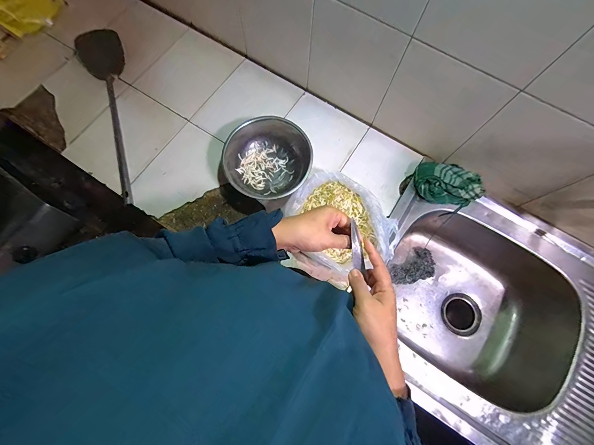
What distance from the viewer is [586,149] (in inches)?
18.35

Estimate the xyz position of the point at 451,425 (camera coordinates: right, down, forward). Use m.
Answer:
(0.305, 0.402, 0.524)

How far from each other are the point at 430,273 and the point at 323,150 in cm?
43.6

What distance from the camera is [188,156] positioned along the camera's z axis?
68.1cm

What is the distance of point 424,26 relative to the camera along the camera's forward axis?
534 mm

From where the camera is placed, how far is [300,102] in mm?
671

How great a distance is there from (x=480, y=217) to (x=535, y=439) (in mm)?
446

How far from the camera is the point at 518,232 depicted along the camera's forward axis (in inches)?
24.13

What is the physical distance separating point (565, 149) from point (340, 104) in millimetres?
441

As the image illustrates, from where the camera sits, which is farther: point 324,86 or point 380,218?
point 324,86

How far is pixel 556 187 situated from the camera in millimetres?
534

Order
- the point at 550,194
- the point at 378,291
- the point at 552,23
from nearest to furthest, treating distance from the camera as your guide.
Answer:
the point at 378,291
the point at 552,23
the point at 550,194

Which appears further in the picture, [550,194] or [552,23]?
[550,194]

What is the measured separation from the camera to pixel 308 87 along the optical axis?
0.606 metres

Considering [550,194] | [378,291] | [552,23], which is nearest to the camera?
[378,291]

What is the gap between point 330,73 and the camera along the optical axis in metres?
0.585

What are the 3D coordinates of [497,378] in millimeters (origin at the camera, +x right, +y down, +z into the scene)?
(503, 392, 667)

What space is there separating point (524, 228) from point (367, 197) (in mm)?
371

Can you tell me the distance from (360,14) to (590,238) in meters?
0.685

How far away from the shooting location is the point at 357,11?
0.505 meters

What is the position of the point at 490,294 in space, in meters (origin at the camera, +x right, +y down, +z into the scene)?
(0.534, 0.199, 0.735)

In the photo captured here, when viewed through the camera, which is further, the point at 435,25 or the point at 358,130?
the point at 358,130

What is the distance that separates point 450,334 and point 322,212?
0.599 metres
